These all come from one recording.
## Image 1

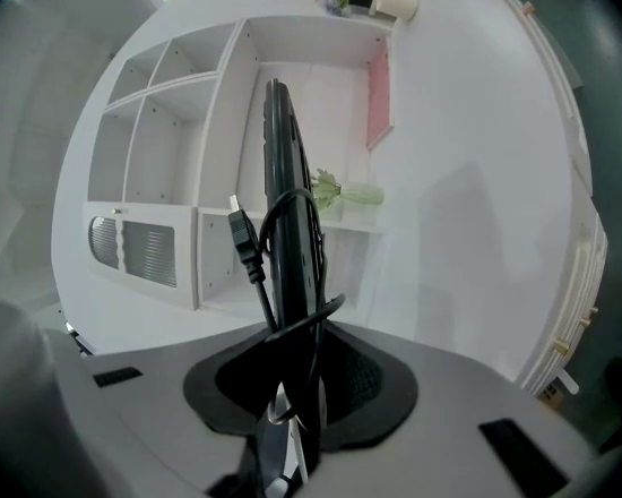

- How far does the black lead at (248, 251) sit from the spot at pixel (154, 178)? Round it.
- 73cm
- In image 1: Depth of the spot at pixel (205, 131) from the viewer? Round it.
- 35cm
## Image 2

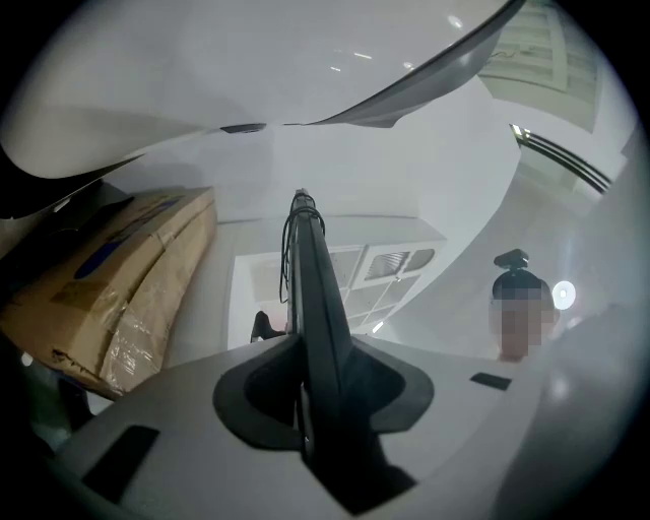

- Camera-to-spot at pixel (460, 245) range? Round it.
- 149cm
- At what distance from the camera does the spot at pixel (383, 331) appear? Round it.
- 516cm
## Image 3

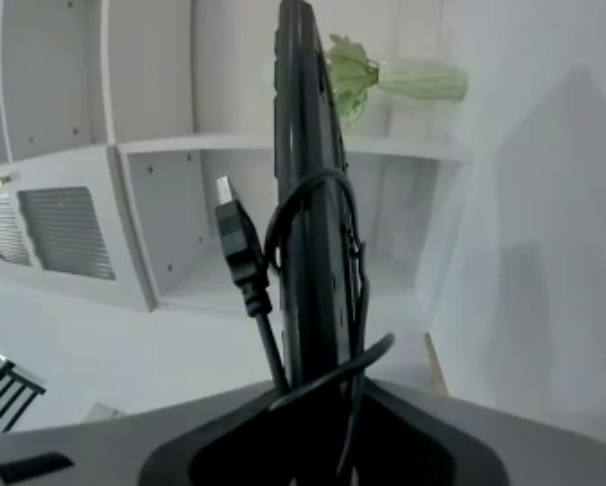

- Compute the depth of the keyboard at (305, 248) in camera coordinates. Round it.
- 10cm
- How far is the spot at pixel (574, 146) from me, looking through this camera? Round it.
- 13cm
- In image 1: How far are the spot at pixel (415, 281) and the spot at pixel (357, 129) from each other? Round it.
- 58cm
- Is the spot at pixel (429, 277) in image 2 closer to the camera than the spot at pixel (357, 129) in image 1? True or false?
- false
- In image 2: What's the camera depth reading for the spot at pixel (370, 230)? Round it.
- 72cm
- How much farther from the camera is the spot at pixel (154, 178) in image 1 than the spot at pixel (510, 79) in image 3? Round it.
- 27cm
